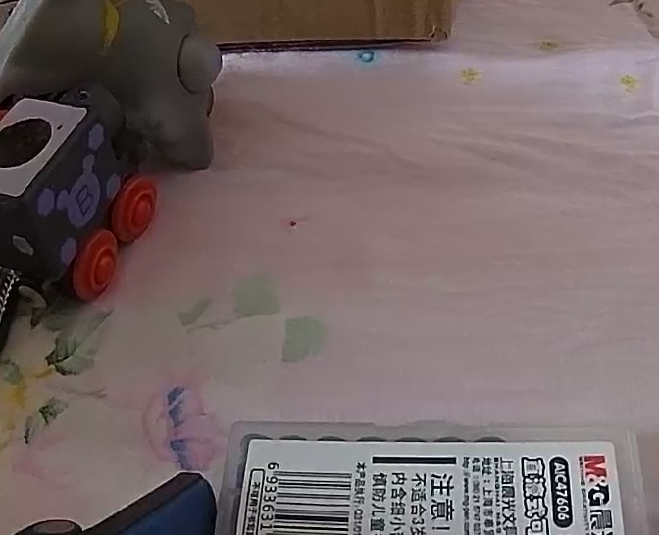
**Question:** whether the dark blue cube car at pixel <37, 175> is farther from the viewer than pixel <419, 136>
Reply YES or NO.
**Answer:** NO.

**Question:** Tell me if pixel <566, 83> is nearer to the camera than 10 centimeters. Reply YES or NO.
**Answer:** NO.

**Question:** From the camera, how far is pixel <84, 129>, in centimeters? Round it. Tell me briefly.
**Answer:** Around 17 centimeters.

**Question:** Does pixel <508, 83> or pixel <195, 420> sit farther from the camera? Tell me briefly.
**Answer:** Looks like pixel <508, 83>.

